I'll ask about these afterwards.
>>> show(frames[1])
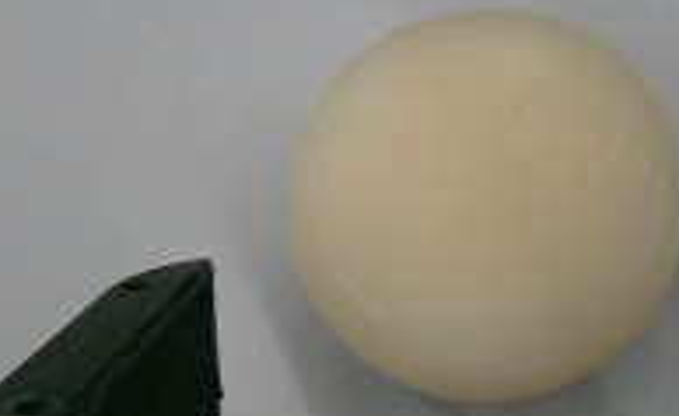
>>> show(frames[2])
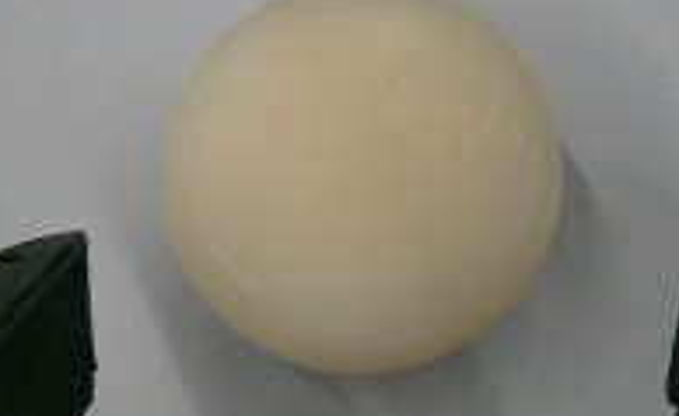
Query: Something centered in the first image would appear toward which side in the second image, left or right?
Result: left
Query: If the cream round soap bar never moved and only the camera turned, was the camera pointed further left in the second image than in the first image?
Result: no
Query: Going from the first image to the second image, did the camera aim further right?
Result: yes
